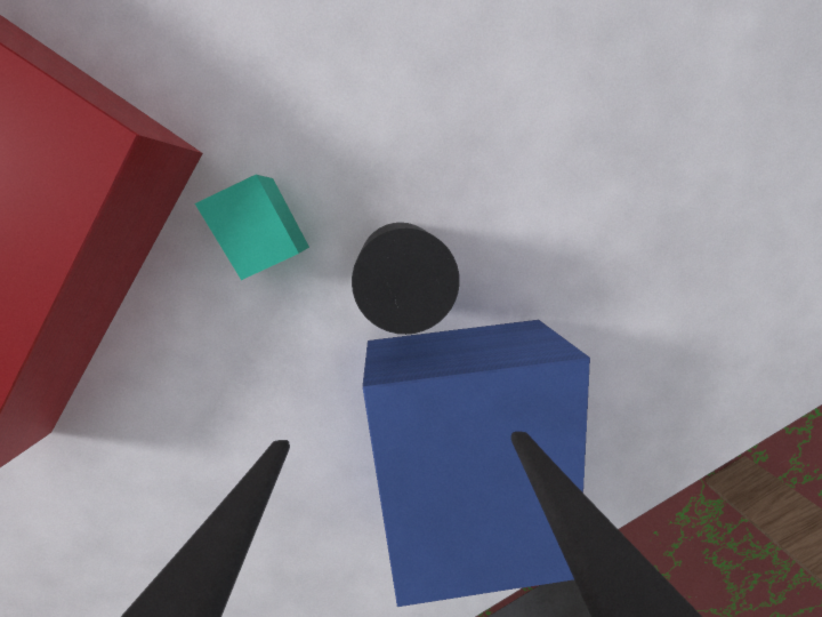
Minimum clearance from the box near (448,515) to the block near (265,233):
0.056 metres
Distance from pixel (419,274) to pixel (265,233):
0.068 metres
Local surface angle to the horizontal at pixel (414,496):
0 deg
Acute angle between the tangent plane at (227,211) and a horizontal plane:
0 deg
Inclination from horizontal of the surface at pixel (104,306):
90 deg
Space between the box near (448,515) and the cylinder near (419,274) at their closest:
0.018 metres
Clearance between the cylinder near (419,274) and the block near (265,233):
0.025 metres
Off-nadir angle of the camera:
17 deg
